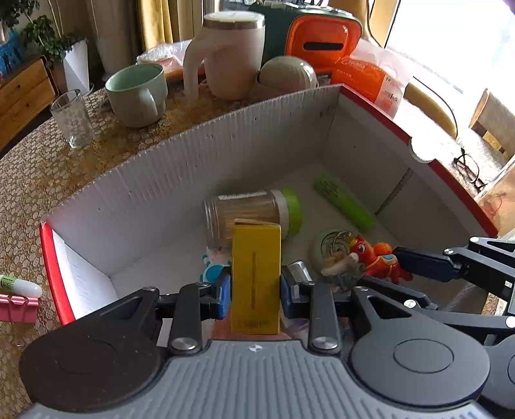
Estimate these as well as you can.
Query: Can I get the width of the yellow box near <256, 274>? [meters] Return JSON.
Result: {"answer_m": 0.026}
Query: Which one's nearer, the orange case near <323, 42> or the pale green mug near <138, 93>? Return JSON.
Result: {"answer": "pale green mug"}
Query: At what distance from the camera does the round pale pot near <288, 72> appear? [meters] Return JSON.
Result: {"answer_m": 0.281}
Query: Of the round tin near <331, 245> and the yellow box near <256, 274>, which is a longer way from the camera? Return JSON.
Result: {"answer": "round tin"}
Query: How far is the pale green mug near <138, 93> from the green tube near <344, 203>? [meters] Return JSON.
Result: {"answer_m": 0.273}
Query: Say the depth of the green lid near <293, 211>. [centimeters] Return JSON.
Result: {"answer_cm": 19.6}
